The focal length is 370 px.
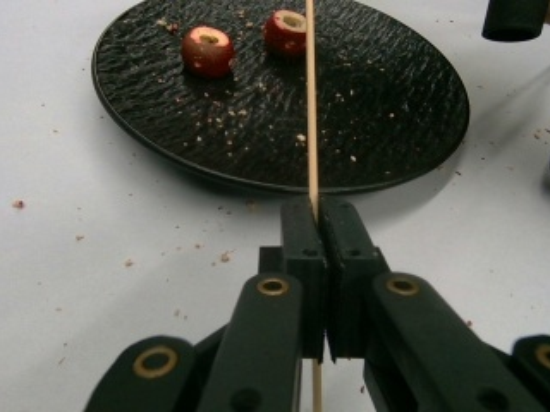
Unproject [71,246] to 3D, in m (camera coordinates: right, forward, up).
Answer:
(-0.080, 0.146, -0.016)

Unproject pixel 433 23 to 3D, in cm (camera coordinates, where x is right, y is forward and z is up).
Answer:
(14.0, 32.6, 16.1)

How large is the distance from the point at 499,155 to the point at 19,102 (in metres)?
0.267

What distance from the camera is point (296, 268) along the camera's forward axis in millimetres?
78

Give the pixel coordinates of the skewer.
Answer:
(310, 103)

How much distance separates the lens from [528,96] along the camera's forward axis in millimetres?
263

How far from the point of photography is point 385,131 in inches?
7.75

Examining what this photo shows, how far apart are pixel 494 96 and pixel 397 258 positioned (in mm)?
170

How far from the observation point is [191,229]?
15.8 cm

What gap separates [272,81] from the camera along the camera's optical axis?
0.220 meters

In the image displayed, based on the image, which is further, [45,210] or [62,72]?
[62,72]

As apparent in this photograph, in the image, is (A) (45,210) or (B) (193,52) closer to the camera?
(A) (45,210)

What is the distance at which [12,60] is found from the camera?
218 mm

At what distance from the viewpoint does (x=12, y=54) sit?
222 millimetres

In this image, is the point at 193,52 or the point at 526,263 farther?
the point at 193,52

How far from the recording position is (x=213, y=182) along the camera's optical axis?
17.6cm

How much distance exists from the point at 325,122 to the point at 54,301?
0.149 metres

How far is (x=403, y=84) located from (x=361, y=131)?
0.187 feet
